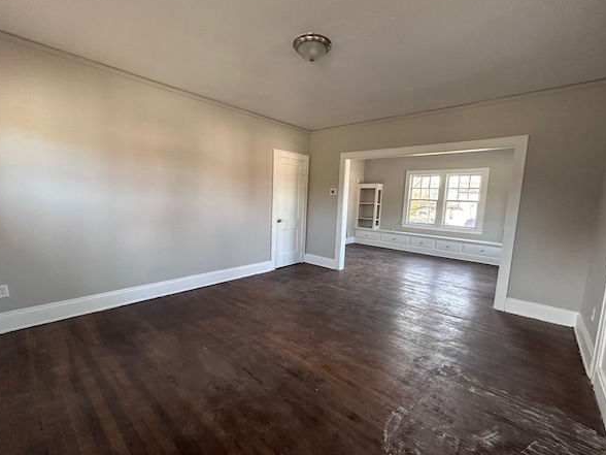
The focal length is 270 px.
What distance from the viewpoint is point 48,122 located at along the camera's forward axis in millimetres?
2678

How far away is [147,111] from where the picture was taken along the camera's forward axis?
3.37m

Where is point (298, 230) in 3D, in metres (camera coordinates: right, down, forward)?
(-0.10, 0.07, 5.69)

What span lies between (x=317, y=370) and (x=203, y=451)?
3.36 feet

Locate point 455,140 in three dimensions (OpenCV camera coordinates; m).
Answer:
(2.18, -1.24, 3.97)

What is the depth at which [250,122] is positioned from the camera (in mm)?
4520

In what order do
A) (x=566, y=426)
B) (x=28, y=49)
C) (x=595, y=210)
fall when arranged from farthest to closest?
(x=595, y=210) → (x=28, y=49) → (x=566, y=426)

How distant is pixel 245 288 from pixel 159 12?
331cm

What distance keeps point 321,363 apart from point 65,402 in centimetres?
185

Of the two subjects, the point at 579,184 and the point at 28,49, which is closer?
the point at 28,49

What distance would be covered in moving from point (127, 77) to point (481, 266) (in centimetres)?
725

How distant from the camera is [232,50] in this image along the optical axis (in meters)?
2.56

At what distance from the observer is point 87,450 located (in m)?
1.46

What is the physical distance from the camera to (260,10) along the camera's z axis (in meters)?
2.01

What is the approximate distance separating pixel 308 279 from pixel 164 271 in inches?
90.1

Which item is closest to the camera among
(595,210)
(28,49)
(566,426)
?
(566,426)

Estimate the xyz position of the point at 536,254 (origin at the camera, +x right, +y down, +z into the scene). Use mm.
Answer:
(2898, 338, 3433)

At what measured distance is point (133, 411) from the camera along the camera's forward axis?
1736 mm

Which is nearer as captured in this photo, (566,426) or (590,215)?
(566,426)

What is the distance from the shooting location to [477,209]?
6.66 m

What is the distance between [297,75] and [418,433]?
11.0ft

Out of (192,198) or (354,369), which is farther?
(192,198)

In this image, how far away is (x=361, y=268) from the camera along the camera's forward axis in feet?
18.4
